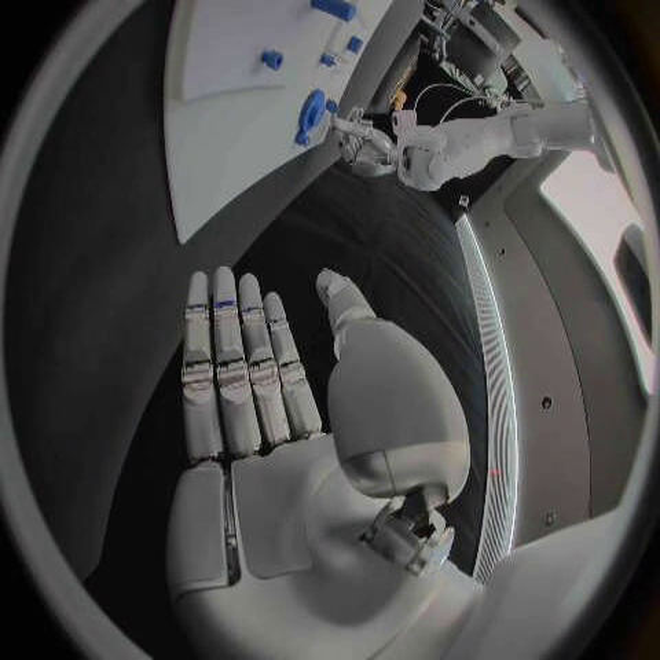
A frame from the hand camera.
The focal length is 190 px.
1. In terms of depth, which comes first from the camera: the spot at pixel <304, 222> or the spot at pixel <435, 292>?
spot at pixel <304, 222>
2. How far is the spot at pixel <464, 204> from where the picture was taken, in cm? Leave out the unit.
224
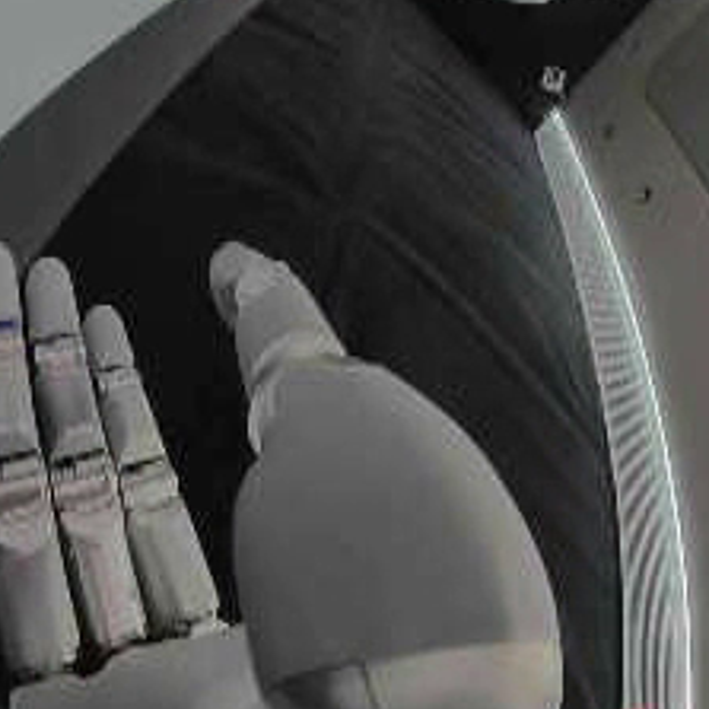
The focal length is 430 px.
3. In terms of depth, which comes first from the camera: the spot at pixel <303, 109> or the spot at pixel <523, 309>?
spot at pixel <303, 109>
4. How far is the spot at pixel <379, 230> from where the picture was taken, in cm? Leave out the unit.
116
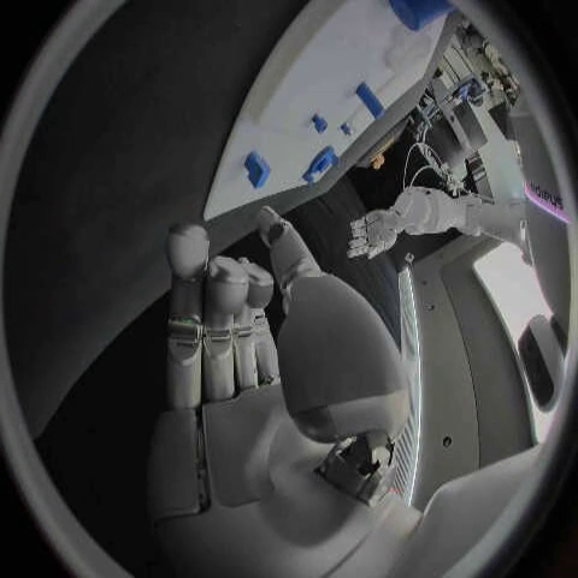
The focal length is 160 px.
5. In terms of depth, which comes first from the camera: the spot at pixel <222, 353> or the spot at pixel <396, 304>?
spot at pixel <222, 353>
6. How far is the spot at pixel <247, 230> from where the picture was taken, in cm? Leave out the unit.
35
